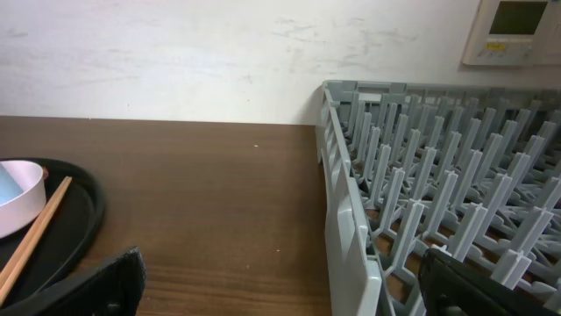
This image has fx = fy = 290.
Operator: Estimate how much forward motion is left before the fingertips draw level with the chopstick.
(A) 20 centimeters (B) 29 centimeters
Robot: (A)
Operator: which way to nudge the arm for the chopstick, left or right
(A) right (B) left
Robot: (B)
